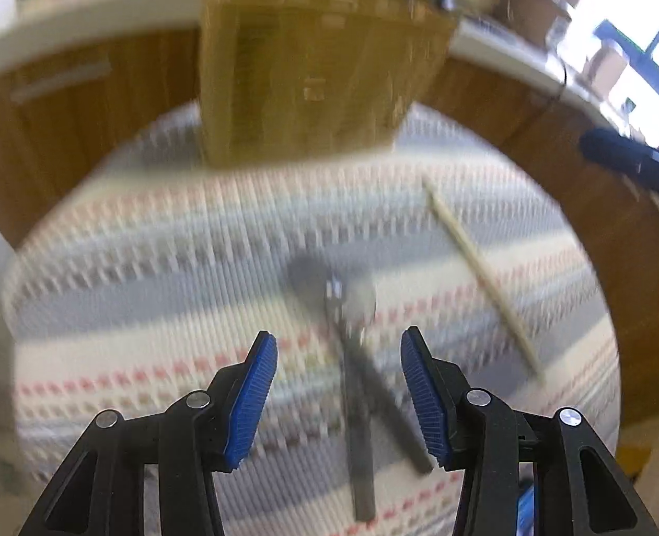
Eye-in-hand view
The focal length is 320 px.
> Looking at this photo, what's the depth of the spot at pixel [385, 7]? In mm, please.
147 mm
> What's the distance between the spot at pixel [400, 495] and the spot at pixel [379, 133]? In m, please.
0.29 m
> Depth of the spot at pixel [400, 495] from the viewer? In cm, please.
16 cm
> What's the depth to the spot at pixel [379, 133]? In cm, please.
27 cm
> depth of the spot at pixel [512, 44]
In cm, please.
51 cm
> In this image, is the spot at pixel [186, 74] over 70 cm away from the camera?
Nope
